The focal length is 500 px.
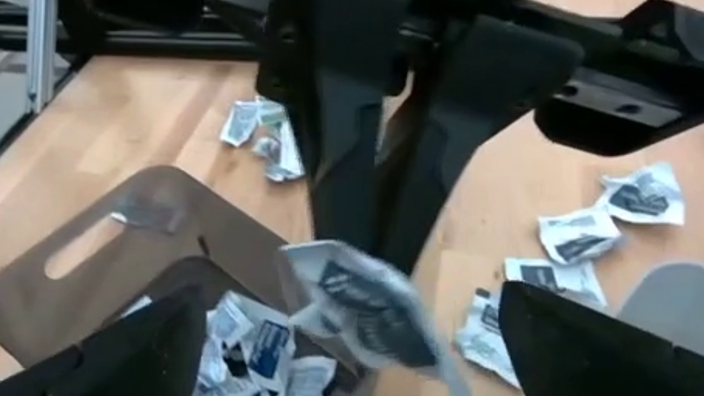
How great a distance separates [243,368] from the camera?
0.283 meters

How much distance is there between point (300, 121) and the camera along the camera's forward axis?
14.4 centimetres

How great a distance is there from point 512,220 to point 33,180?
40.7 centimetres

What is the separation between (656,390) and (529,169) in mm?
350

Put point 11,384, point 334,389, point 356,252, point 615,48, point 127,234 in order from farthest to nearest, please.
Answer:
point 127,234 → point 334,389 → point 615,48 → point 356,252 → point 11,384

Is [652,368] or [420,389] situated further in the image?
[420,389]

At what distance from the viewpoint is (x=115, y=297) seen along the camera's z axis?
0.332 metres

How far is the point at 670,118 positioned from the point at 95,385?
6.43 inches

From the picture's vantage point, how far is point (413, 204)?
0.119 metres

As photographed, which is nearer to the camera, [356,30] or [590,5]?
[356,30]

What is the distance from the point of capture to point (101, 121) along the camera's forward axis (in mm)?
480

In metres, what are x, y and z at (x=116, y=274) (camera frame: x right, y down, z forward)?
(-0.160, 0.052, 0.327)

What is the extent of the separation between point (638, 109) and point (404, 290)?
9.8cm

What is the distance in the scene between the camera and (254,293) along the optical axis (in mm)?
332

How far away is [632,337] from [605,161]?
0.358 meters

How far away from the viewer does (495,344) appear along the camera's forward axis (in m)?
0.303

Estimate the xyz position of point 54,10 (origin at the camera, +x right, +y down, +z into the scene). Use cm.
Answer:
(-31.2, -19.8, 50.4)

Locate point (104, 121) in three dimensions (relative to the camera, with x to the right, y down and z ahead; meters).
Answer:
(-0.246, -0.076, 0.479)

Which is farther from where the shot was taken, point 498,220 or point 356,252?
point 498,220

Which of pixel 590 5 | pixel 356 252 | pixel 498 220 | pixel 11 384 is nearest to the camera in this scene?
pixel 11 384

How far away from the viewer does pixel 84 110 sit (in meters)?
0.496

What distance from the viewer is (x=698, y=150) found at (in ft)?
1.331

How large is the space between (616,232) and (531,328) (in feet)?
0.957
